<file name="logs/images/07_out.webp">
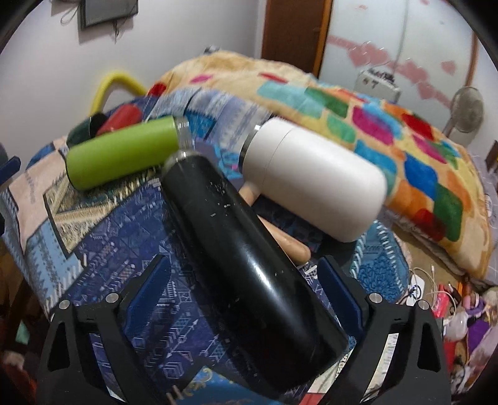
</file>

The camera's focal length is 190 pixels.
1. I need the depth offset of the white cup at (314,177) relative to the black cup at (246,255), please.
4.0 centimeters.
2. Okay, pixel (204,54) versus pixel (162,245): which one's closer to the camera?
Pixel (162,245).
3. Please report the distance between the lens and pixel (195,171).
14.9 centimeters.
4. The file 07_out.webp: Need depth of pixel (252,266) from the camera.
10.7 centimeters.
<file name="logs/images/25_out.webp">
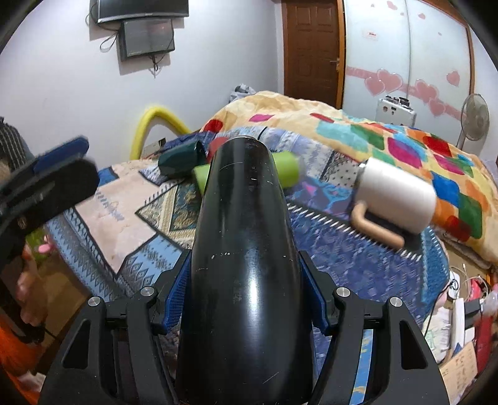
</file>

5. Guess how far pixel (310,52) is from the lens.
185.6 centimeters.
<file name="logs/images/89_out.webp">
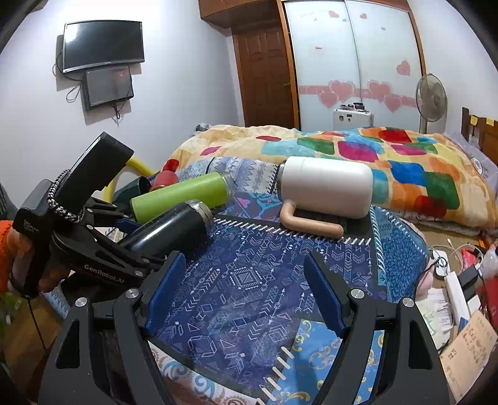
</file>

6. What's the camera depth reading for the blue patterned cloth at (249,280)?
19.7 centimeters.
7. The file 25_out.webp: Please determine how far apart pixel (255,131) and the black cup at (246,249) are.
58.2 centimeters.
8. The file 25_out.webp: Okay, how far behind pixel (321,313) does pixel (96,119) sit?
77.3 centimeters.
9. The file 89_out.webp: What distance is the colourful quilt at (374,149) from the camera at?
61.9 centimeters.
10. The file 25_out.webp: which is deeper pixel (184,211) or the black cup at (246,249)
Pixel (184,211).
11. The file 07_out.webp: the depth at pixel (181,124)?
22.2 centimeters.
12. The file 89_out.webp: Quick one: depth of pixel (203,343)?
13.4 centimeters.
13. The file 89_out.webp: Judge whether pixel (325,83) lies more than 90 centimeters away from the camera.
Yes.
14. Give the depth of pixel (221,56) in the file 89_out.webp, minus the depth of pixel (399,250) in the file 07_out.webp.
183.2 centimeters.
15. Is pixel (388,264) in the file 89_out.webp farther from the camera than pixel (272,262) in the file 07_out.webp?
Yes.
